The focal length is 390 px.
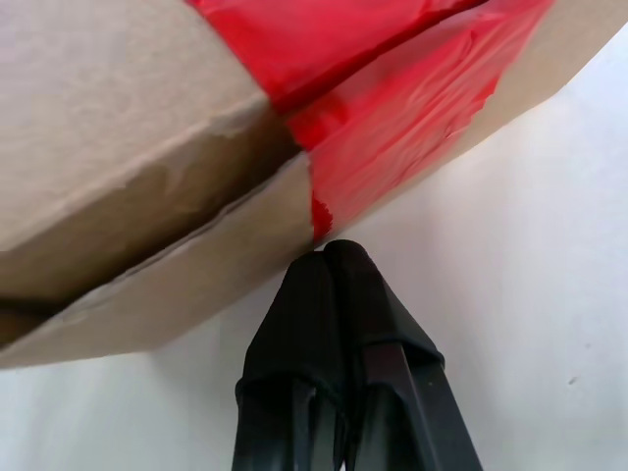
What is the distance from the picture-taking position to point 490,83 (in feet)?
0.23

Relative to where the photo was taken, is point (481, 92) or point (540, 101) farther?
point (540, 101)

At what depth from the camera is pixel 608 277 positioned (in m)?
0.09

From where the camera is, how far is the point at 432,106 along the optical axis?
0.215 ft

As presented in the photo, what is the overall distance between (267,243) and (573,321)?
0.07 metres

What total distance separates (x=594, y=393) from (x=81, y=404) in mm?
125

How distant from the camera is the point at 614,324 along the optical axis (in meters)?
0.09

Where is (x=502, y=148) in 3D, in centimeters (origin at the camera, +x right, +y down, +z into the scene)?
(5.3, -2.3, 10.5)

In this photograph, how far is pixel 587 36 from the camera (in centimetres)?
8.1

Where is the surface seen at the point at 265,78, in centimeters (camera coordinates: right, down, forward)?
(-0.5, -2.0, 5.0)

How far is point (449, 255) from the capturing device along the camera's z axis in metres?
0.10

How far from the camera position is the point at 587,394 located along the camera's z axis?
85 millimetres

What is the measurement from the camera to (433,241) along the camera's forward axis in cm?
9.8

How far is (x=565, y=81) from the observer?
0.343 ft

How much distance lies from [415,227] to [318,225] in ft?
0.09

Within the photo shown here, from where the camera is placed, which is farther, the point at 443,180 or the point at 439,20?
the point at 443,180

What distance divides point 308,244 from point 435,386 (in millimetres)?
39

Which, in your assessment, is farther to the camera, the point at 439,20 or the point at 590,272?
the point at 590,272

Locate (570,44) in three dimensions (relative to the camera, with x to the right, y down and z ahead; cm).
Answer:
(5.5, -3.9, 7.9)

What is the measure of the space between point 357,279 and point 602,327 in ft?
0.21
